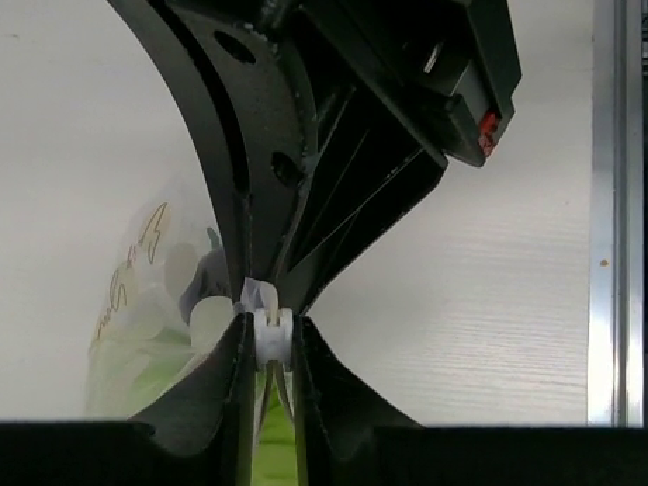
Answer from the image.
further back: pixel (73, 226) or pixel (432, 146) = pixel (73, 226)
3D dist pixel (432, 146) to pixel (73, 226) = 0.353 m
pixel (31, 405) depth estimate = 0.383 m
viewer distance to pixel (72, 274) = 0.407 m
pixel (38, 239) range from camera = 0.420 m
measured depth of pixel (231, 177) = 0.134 m
